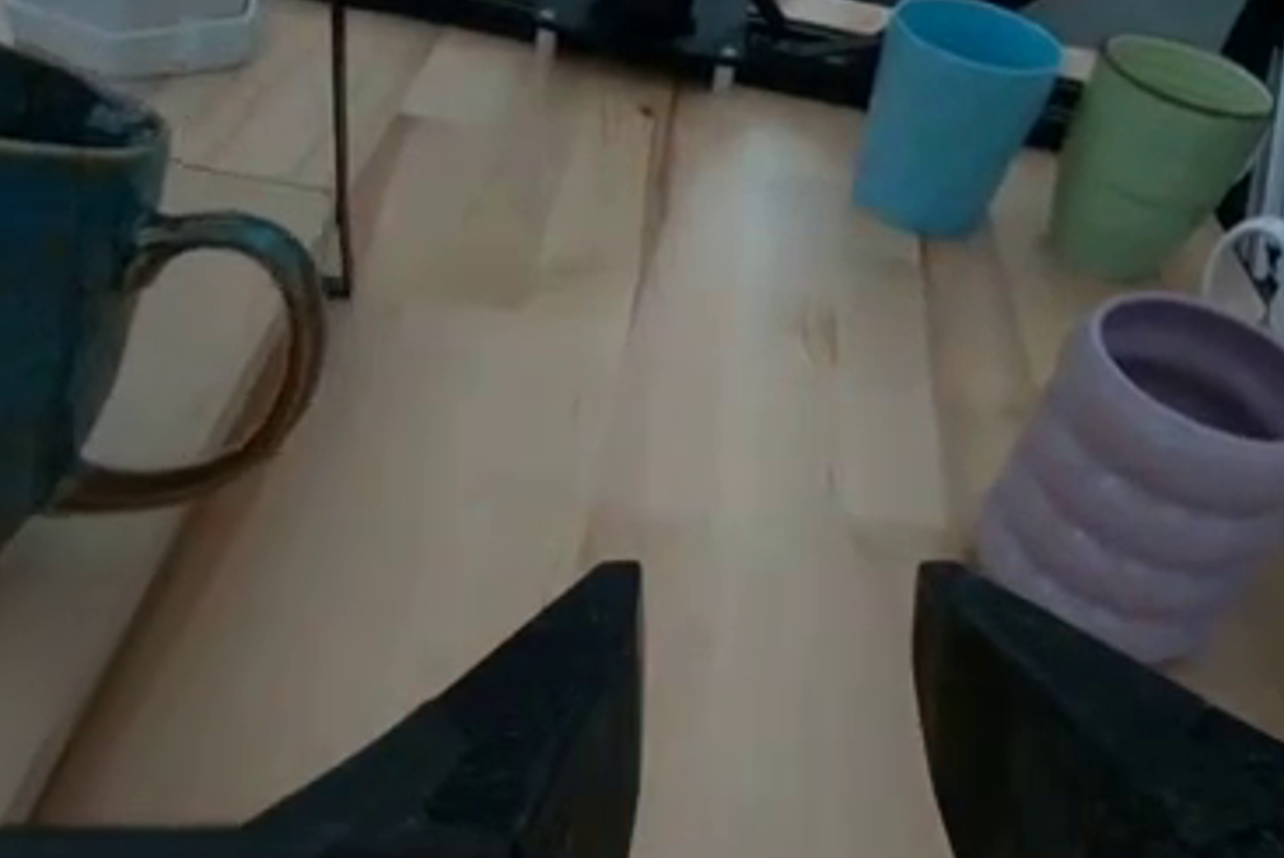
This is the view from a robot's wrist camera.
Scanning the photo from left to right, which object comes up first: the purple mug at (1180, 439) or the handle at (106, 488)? The handle
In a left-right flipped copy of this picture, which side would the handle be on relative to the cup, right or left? Right
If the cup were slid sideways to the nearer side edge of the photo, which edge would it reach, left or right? Right
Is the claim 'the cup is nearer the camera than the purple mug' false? Yes
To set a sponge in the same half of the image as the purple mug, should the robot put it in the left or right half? Right
